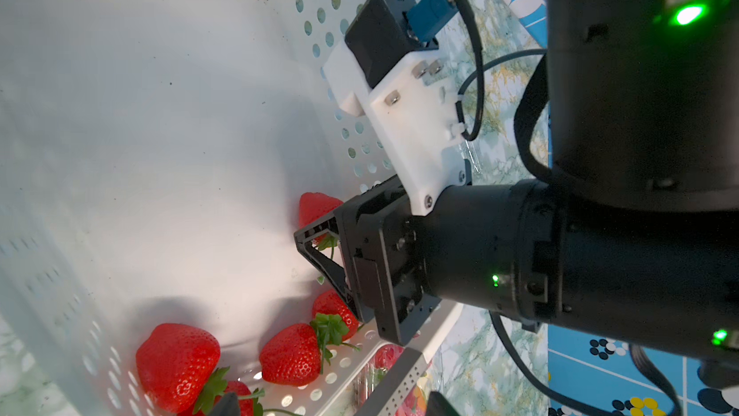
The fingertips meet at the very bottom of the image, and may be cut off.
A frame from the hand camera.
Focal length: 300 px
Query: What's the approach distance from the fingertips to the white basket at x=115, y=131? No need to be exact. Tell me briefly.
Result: Still 11 centimetres.
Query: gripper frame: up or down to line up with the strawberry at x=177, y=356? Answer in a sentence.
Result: Shift down.
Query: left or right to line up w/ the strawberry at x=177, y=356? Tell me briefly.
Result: Left, I think.
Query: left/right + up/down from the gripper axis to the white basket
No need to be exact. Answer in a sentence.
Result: That's 12 centimetres left and 6 centimetres up.
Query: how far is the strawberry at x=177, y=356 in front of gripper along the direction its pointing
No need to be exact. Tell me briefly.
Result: 6 centimetres or so.
